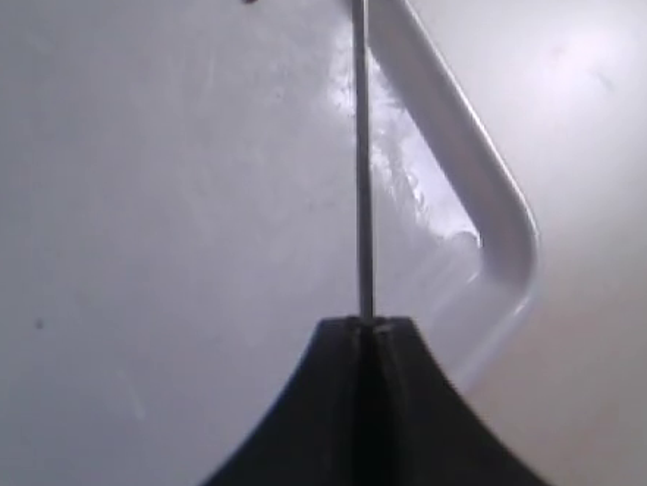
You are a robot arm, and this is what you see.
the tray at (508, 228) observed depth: 240 mm
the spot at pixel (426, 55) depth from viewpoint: 235 mm
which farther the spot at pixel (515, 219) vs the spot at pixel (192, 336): The spot at pixel (515, 219)
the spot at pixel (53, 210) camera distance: 164 mm
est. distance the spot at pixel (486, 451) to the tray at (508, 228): 169 mm
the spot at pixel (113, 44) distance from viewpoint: 180 mm
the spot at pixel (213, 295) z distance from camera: 182 mm
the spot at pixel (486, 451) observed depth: 79 mm
